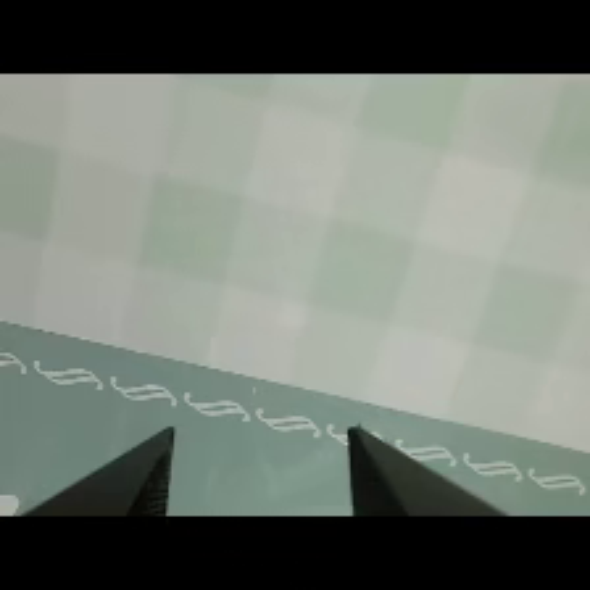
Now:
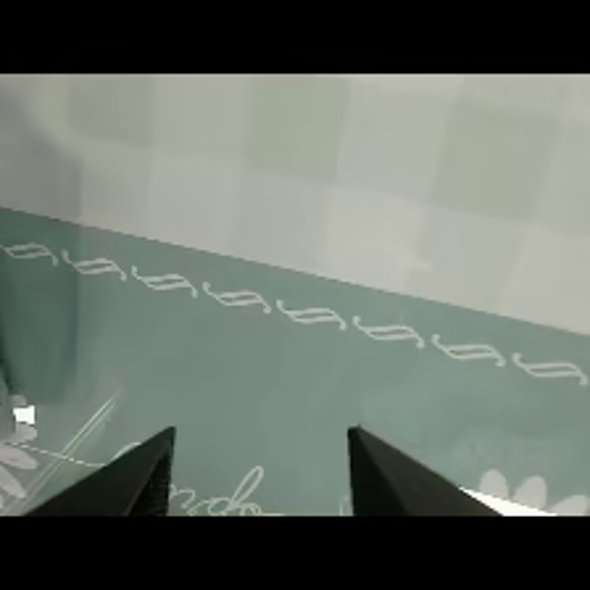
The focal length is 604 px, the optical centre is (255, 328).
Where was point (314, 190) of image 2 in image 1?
[373, 328]
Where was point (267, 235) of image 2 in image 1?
[325, 366]
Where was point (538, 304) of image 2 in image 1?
[554, 428]
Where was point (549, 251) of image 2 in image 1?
[564, 384]
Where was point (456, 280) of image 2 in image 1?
[489, 407]
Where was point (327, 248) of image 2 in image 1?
[380, 379]
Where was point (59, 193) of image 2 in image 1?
[117, 321]
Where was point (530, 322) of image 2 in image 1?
[547, 443]
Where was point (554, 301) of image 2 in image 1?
[566, 425]
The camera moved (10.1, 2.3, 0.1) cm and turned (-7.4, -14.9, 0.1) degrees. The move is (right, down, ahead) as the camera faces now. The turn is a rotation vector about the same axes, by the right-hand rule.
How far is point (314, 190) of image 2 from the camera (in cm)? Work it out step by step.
Match in image 1: (373, 328)
Lens distortion: small
Without the rotation = (373, 328) rotated by (7.4, 14.9, -0.1) degrees = (551, 245)
Parallax in x = 551 − 314 = 237 px
Pixels from centre = 551 − 255 = 296 px
Depth = (focal length × move right − pixels from centre × move ahead) / parallax = (604 × 10.1 − 296 × 0.1) / 237 = (6100.4 − 29.6) / 237 = 6070.8 / 237 = 25.6 cm
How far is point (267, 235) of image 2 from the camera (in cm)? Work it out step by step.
Match in image 1: (325, 366)
Lens distortion: small
Without the rotation = (325, 366) rotated by (7.4, 14.9, -0.1) degrees = (493, 287)
Parallax in x = 493 − 267 = 226 px
Pixels from centre = 493 − 255 = 238 px
Depth = (focal length × move right − pixels from centre × move ahead) / parallax = (604 × 10.1 − 238 × 0.1) / 226 = (6100.4 − 23.8) / 226 = 6076.6 / 226 = 26.9 cm
